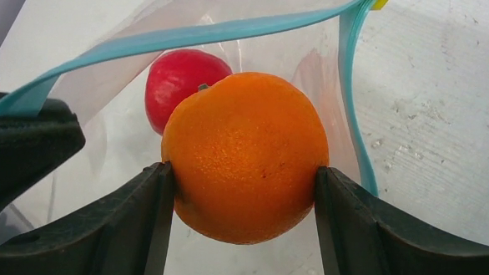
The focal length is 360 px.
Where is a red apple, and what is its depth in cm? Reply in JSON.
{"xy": [184, 69], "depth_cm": 26.8}
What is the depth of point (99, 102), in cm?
38.1
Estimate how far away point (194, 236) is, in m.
0.323
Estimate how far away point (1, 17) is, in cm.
46.9
